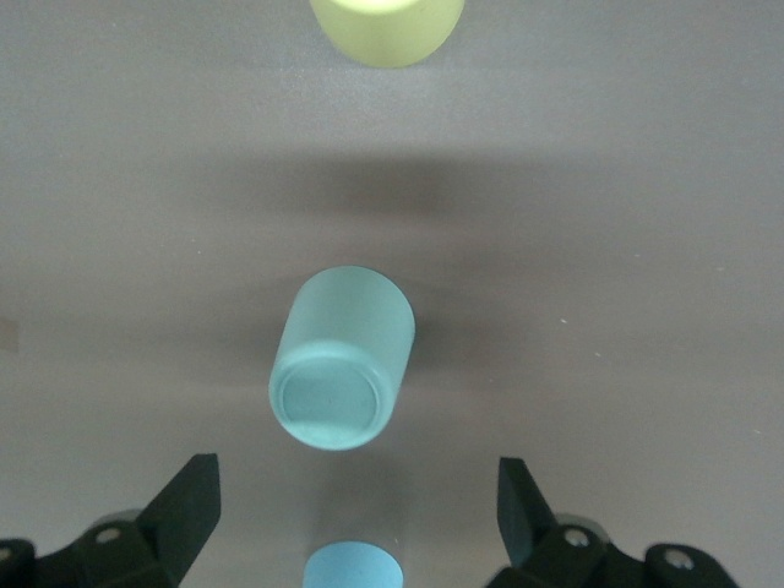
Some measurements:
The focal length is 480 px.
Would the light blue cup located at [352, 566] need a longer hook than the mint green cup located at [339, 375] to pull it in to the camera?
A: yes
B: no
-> A
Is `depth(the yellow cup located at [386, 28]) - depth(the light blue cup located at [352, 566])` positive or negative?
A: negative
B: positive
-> A
